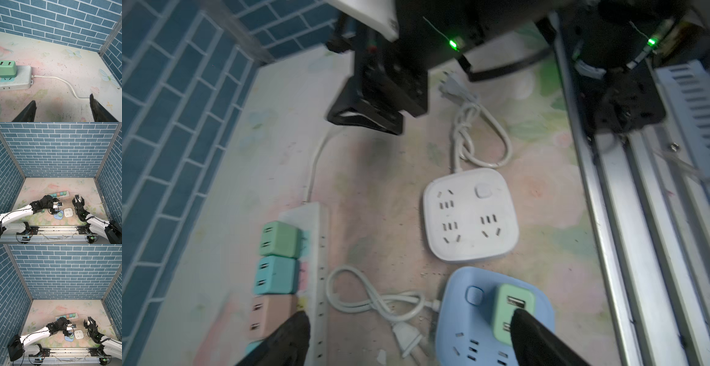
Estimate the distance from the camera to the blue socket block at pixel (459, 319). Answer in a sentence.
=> The image puts the blue socket block at pixel (459, 319) at a depth of 20.6 cm.
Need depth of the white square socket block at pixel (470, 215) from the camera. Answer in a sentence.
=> Measured from the camera, the white square socket block at pixel (470, 215) is 23.4 cm away.
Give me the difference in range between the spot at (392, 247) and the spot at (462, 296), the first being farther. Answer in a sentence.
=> Relative to the spot at (462, 296), the spot at (392, 247) is further back by 7.5 cm.
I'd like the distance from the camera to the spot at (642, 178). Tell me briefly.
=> The camera depth at the spot at (642, 178) is 22.1 cm.
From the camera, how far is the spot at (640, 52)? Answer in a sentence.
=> Measured from the camera, the spot at (640, 52) is 22.8 cm away.
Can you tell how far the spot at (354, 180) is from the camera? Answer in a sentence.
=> Relative to the camera, the spot at (354, 180) sits at a depth of 34.9 cm.
